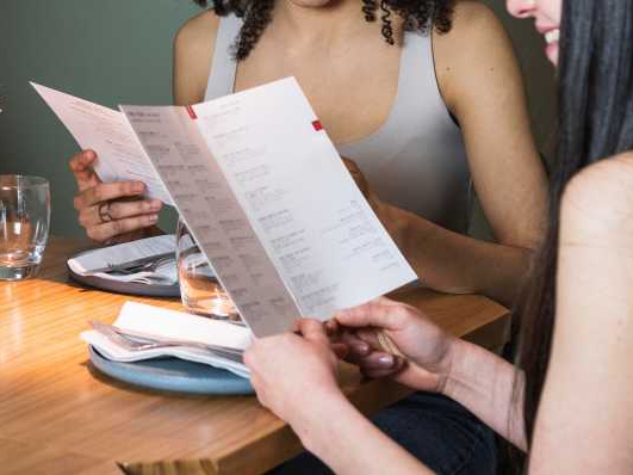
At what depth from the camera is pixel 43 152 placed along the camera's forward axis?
12.1ft

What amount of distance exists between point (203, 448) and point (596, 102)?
0.48 m

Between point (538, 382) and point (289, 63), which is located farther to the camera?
point (289, 63)

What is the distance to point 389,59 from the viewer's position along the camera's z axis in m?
2.21

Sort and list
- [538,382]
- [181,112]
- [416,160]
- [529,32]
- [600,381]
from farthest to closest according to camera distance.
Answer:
[529,32] → [416,160] → [181,112] → [538,382] → [600,381]

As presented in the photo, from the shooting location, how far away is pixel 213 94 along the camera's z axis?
235 cm

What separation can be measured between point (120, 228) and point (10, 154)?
1.94 metres

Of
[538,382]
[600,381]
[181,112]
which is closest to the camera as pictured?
[600,381]

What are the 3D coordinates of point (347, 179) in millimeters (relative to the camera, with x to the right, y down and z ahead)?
(39, -74, 1553)

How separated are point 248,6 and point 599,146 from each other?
4.42ft

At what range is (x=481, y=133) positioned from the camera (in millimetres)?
2067

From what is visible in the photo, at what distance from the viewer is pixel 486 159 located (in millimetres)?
2052

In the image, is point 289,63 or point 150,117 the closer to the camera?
point 150,117

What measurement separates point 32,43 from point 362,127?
176 centimetres

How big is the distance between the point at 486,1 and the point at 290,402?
2405 mm

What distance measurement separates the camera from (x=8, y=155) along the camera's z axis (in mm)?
3745

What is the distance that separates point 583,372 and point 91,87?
275 cm

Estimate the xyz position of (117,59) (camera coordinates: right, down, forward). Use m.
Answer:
(-0.58, -0.52, 3.55)

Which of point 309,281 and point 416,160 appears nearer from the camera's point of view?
point 309,281

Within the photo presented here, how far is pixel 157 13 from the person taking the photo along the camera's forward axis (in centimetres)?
349

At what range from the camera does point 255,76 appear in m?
2.32

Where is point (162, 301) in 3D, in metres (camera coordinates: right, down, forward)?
(-0.21, 0.09, 1.68)

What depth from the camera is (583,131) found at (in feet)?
3.67
